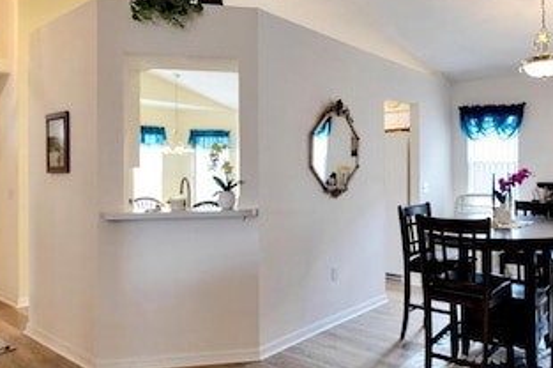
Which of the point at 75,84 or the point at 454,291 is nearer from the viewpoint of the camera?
the point at 454,291

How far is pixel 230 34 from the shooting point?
128 inches

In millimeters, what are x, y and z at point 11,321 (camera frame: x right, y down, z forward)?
(-2177, 1143, 4644)

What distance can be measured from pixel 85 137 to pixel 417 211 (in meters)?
2.38

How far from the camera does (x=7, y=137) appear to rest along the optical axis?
5.30m

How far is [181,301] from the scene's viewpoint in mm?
3359

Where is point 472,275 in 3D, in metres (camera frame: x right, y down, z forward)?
(1.18, 0.55, 2.68)

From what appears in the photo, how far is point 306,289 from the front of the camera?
12.0ft

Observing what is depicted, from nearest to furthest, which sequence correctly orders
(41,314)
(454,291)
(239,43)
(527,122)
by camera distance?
(454,291), (239,43), (41,314), (527,122)

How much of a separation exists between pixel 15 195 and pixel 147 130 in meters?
3.00

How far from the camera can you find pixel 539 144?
15.8 feet

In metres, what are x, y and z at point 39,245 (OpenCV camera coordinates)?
(-1.72, 0.44, 4.02)

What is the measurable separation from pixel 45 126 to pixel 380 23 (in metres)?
2.92

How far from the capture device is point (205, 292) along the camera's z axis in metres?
3.36

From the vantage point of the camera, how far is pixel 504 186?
3.19 m

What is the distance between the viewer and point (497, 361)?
296cm

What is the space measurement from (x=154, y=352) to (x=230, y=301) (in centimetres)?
56

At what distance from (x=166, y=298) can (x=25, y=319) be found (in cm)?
198

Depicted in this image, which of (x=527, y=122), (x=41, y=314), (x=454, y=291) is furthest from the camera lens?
(x=527, y=122)

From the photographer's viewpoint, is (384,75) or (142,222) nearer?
(142,222)

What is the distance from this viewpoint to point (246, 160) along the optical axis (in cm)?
332

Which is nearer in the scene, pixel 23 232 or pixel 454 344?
pixel 454 344

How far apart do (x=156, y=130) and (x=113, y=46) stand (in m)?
4.86
